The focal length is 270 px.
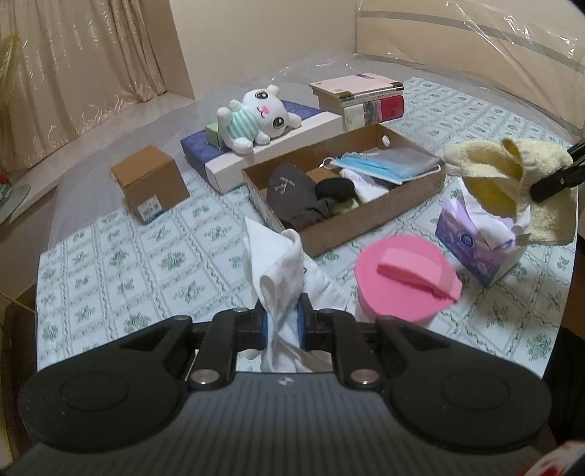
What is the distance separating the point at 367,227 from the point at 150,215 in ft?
1.427

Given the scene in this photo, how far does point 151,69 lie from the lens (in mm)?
1485

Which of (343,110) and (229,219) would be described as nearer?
(229,219)

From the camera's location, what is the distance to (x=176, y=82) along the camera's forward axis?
136.1 cm

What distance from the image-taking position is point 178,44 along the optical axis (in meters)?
1.031

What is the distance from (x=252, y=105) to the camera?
1.788 feet

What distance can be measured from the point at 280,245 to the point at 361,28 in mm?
2019

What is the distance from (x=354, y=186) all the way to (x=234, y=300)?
0.280 m

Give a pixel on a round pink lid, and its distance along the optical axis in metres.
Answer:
(402, 278), 0.212 metres

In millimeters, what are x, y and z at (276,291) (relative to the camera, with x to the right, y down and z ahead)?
(-4, 27, 121)

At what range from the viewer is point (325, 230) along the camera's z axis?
1.247 feet

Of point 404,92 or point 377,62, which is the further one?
point 377,62

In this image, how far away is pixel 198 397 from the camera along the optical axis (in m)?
0.052

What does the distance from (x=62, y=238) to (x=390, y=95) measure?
1.002 metres

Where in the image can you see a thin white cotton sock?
(278, 264)

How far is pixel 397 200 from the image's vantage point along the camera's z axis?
416 mm

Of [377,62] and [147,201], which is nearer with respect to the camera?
[147,201]

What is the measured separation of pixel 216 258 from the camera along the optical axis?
439 mm

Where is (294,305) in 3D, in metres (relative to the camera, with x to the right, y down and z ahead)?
(0.005, 0.037, 0.134)
